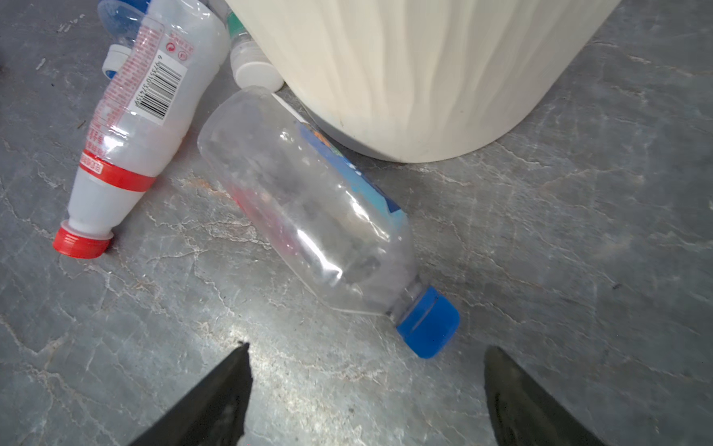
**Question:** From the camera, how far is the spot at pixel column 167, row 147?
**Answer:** The spot at pixel column 167, row 147 appears at a camera distance of 8.7 inches.

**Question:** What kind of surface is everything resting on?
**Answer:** A dark grey, marble-patterned surface

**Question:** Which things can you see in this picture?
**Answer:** There are several plastic bottles, a white ribbed container and two dark gripper fingers.

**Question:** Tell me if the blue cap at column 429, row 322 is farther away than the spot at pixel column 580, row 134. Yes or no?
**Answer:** no

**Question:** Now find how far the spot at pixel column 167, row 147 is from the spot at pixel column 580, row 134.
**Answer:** Taking depth into account, the spot at pixel column 580, row 134 and the spot at pixel column 167, row 147 are 12.2 inches apart.

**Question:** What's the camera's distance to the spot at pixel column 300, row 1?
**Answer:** Measured from the camera, the spot at pixel column 300, row 1 is 3.3 inches away.

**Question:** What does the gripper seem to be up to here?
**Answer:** It seems to be reaching for a plastic bottle, perhaps to pick it up.

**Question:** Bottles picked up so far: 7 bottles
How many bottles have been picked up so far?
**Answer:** So far, 7 bottles have been picked up.

